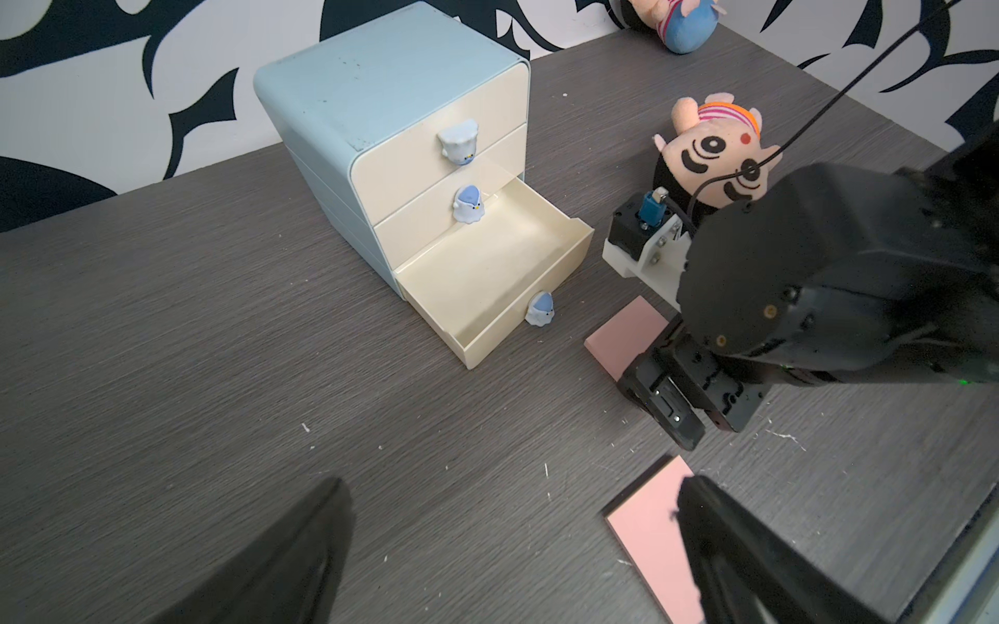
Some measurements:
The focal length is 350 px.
Question: Would the plush doll at pixel 716,146 remain out ahead of the end effector after it moves 0.1 metres forward? Return a boolean.
Answer: true

Question: To point the jaws dead-on at the drawer at pixel 404,165, how much should they move horizontally and vertically in the gripper's own frame?
Answer: I'd say 0.072 metres left and 0.057 metres up.

Question: For alignment with the plush doll at pixel 716,146, is a left correction of the hand required? Return a boolean.
Answer: false

Question: Gripper-frame vertical error to the plush doll at pixel 716,146?
Answer: Moving 0.059 metres up aligns it.

